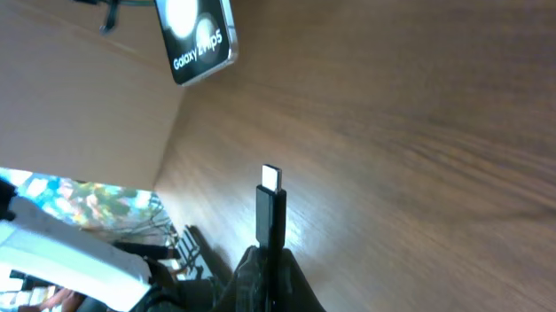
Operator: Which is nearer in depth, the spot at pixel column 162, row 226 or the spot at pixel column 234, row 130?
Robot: spot at pixel column 234, row 130
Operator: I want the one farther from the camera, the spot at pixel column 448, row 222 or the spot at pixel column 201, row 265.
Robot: spot at pixel column 201, row 265
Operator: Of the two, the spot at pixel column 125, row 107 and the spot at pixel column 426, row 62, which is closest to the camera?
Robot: spot at pixel column 426, row 62
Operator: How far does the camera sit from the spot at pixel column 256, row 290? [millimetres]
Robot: 65
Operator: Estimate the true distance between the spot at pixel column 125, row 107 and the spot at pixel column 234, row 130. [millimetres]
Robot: 417
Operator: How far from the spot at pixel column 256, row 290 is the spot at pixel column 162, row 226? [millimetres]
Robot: 2600
